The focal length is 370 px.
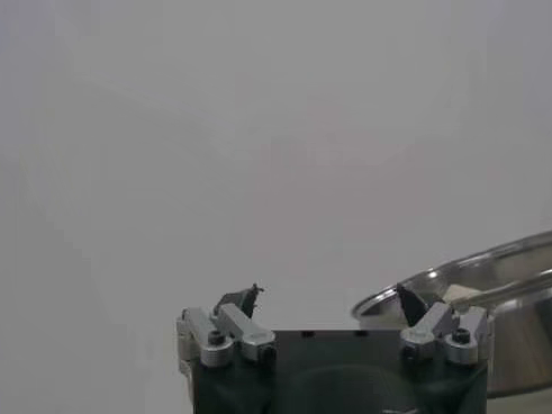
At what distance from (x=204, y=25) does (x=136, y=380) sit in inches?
25.30

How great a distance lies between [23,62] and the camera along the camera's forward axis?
2.210 ft

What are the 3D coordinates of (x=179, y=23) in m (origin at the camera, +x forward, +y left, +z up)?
(0.714, 0.181, 0.346)

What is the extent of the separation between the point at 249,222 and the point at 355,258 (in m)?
0.208

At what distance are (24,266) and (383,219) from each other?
620 mm

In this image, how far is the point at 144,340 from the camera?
0.629 metres

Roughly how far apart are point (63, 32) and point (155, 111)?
21.3 cm

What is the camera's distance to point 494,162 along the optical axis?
2.399 feet

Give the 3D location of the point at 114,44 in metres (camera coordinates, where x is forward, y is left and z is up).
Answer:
(0.694, 0.291, 0.293)

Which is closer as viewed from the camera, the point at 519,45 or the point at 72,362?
the point at 72,362

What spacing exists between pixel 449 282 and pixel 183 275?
0.426 meters

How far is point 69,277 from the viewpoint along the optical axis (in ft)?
2.081

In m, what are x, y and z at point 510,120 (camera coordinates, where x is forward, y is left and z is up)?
(0.751, -0.506, 0.185)

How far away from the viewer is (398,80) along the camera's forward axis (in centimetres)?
74.4

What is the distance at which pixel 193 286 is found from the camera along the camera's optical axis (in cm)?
64.7

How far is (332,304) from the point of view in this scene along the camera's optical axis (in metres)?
0.662

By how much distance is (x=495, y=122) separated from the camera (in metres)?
0.747

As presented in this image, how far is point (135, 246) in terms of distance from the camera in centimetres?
64.9

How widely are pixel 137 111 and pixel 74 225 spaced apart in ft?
0.729
